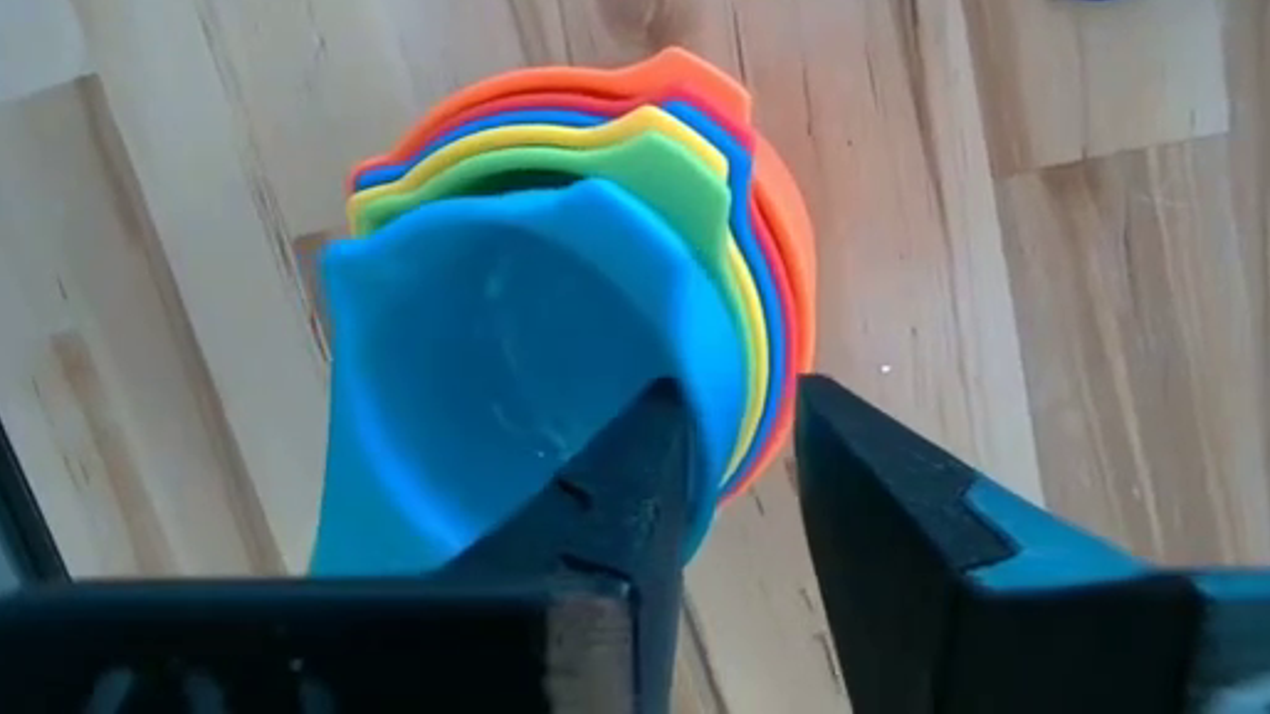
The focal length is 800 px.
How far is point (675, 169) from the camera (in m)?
0.11
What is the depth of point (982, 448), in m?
0.18
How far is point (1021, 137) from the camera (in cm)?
16.4
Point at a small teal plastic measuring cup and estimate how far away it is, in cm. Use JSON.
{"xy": [522, 302], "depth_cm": 12.7}
